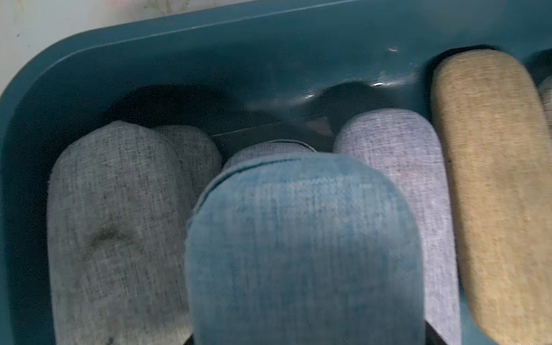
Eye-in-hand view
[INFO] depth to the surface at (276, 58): 15.1 cm
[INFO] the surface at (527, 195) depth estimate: 14.2 cm
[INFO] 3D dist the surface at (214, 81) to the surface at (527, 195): 17.8 cm
